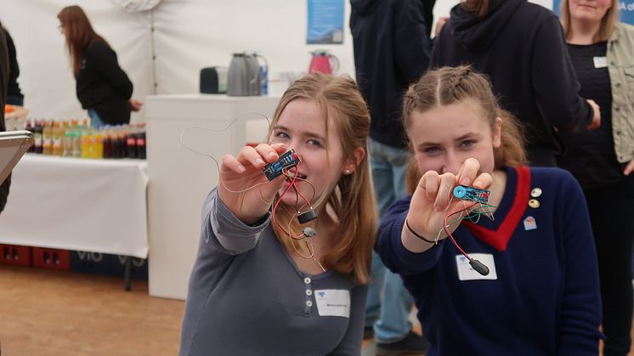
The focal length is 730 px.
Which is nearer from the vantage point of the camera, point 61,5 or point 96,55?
point 96,55

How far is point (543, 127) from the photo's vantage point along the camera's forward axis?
7.97 ft

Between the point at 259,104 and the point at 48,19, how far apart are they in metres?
2.93

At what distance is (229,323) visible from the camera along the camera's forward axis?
1.49 m

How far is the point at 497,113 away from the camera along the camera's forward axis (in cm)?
171

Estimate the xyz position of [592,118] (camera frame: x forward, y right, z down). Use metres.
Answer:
(2.49, 0.94, -0.20)

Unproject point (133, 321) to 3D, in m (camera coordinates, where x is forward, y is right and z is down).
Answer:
(3.75, -0.94, 0.74)

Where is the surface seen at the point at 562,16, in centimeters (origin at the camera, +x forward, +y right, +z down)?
(284, 95, -63)

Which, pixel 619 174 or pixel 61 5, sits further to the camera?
pixel 61 5

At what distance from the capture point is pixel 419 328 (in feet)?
11.9

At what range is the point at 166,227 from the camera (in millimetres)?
4086

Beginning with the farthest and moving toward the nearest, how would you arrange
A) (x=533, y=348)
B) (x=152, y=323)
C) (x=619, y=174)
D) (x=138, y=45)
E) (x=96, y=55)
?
1. (x=138, y=45)
2. (x=96, y=55)
3. (x=152, y=323)
4. (x=619, y=174)
5. (x=533, y=348)

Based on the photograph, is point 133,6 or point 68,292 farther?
point 133,6

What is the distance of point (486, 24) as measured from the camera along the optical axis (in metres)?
2.40

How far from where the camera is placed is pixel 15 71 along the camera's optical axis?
481 cm

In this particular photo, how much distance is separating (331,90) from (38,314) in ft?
9.29

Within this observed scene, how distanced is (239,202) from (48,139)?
353cm

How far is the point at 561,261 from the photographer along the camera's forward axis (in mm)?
1602

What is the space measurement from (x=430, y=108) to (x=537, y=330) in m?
0.53

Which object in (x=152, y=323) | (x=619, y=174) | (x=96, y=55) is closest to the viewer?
(x=619, y=174)

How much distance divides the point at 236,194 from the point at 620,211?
182 centimetres

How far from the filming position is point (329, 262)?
1591 millimetres

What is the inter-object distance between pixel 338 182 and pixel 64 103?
4.94m
